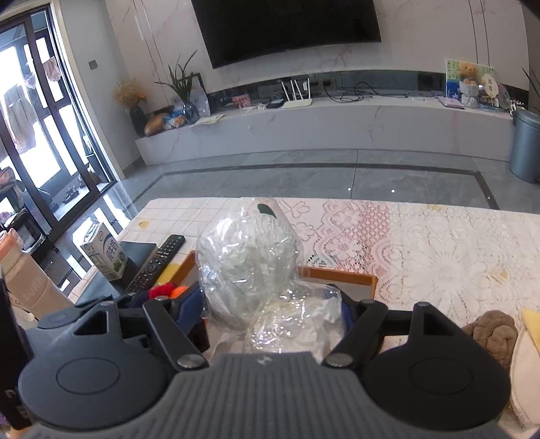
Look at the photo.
Operator: Could you estimate how much farther pixel column 149, row 92 is from the camera than pixel column 132, row 268? Answer in a sentence.
Robot: Pixel column 149, row 92 is farther by 1.53m.
Operator: how far away is pixel column 235, row 93 from the camera in this shot
Tell me briefly.
Robot: Roughly 1.77m from the viewpoint.
Operator: Answer this for the image: pixel column 476, row 220 closer to the camera than pixel column 127, row 92? True or false?
Robot: True.
Operator: I need to know: is pixel column 206, row 79 nearer the camera than pixel column 428, row 118 is? True or false?
Robot: False.
Operator: How far off is pixel column 149, row 92 from pixel column 235, row 93? Answer in a sentence.
Robot: My estimate is 0.93m.
Operator: In the actual world, pixel column 132, row 268 is how far from pixel column 476, row 220? Tell me briefly.
Robot: Around 0.67m, point to point.
